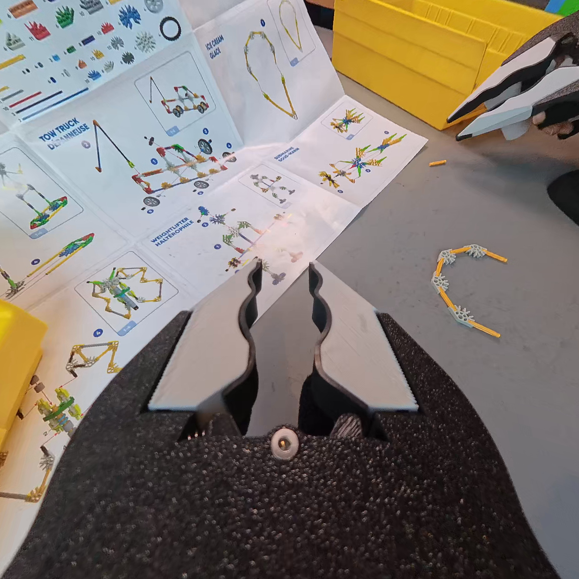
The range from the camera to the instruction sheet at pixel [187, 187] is 11 inches.
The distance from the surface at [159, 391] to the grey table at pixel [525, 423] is 9 inches.
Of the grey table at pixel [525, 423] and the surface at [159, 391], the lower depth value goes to the surface at [159, 391].
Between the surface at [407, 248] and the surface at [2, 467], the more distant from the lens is the surface at [407, 248].
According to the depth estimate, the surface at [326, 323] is 4 inches from the camera.
